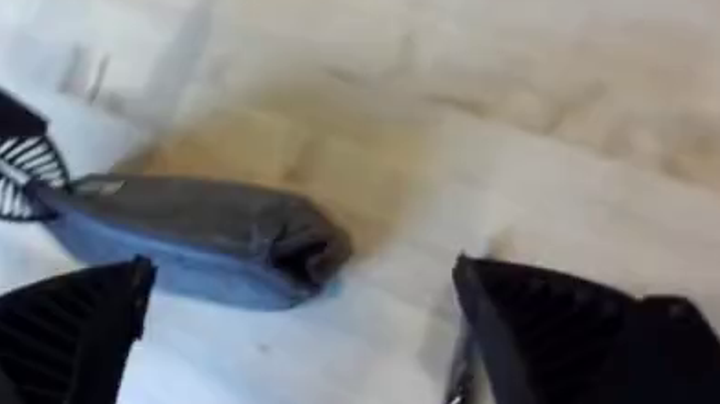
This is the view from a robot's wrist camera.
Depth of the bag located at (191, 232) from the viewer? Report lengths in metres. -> I'd estimate 0.418 metres.
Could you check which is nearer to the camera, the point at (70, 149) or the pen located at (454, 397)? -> The nearer one is the pen located at (454, 397).
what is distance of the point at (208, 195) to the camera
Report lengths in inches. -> It's roughly 18.2 inches from the lens.
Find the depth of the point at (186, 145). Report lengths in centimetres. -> Close to 53.4 centimetres.
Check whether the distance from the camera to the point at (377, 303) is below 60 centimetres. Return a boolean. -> true
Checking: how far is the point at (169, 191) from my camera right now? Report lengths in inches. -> 18.5 inches.
